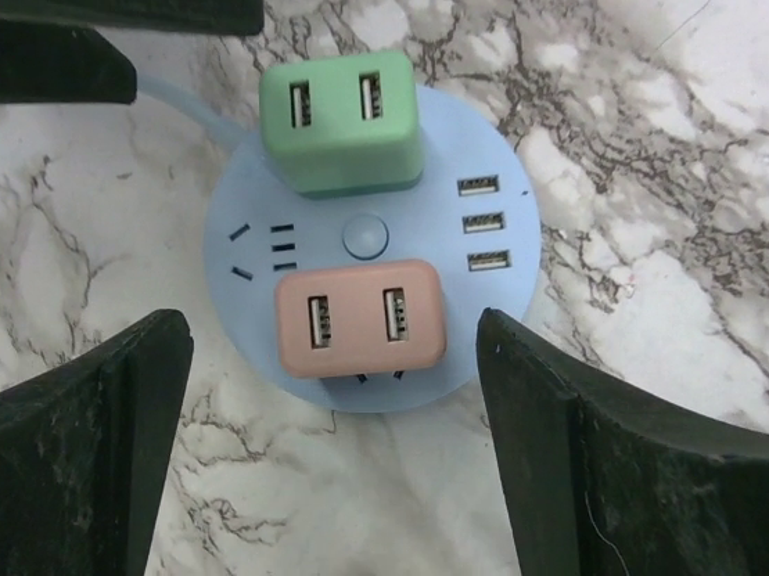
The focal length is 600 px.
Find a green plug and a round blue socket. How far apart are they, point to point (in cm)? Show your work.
Green plug: at (337, 104), depth ≈ 15.0 cm
Round blue socket: at (366, 233), depth ≈ 18.9 cm
Offset in the image plane ≈ 3.2 cm
Depth offset = 18.9 − 15.0 = 3.9 cm
Total distance = √(offset in the image plane² + depth offset²) = √(3.2² + 3.9²) = 5.0 cm
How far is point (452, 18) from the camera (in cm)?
23.1
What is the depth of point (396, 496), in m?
0.203
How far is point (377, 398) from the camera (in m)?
0.192
